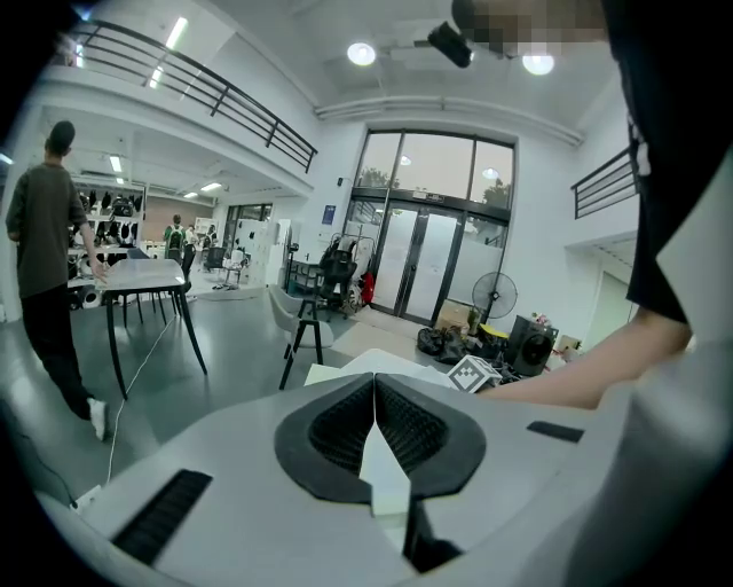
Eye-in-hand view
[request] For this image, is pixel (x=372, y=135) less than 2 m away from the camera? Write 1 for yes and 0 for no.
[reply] 0
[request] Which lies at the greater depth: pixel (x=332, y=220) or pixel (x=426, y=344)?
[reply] Pixel (x=332, y=220)
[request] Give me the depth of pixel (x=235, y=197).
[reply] ~4.62 m
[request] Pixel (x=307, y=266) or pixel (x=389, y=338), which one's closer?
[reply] Pixel (x=389, y=338)
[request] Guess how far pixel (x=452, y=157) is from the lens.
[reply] ~2.99 m
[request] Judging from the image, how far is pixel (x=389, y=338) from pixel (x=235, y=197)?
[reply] ~6.63 m
